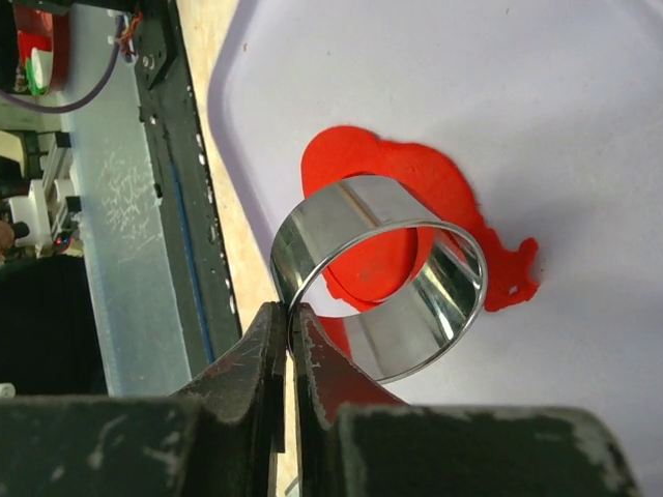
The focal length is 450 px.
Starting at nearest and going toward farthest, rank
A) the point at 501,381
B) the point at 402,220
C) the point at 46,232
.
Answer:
the point at 402,220 < the point at 501,381 < the point at 46,232

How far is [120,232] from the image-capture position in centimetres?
58.4

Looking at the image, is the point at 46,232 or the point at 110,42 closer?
the point at 110,42

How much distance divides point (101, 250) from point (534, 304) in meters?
0.686

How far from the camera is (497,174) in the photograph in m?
0.173

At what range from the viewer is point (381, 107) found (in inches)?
8.35

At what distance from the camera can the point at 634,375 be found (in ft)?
0.479

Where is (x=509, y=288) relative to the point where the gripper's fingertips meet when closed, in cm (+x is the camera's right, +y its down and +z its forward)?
(8.1, -0.6, 2.6)

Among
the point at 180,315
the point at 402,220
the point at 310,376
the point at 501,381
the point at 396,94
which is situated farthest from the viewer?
the point at 180,315

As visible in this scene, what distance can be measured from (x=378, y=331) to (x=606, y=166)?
0.096 metres

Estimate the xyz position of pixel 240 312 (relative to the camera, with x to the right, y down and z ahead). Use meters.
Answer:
(-0.074, 0.051, 0.357)

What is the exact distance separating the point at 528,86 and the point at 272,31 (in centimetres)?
17.1

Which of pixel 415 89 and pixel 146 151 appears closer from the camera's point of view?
pixel 415 89

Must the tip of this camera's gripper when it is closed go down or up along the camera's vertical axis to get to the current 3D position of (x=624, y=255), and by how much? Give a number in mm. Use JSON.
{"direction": "up", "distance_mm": 19}

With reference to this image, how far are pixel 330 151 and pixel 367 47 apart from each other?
0.054 meters

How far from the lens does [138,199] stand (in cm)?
50.9

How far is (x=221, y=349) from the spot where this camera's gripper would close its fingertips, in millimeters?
269

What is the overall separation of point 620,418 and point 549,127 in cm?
9.9

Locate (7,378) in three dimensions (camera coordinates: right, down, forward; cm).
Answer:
(-58.9, 23.7, 76.6)

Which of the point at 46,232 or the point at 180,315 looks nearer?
the point at 180,315

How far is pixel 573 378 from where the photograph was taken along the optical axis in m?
0.160

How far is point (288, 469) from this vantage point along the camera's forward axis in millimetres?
326

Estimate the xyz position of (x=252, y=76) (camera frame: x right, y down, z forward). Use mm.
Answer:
(-53, -115, 296)

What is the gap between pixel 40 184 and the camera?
950mm

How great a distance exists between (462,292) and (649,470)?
7.8 centimetres

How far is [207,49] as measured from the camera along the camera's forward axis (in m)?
0.347

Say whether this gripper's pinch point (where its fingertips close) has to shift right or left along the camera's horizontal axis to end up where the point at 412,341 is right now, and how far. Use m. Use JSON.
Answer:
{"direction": "right", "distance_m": 0.045}
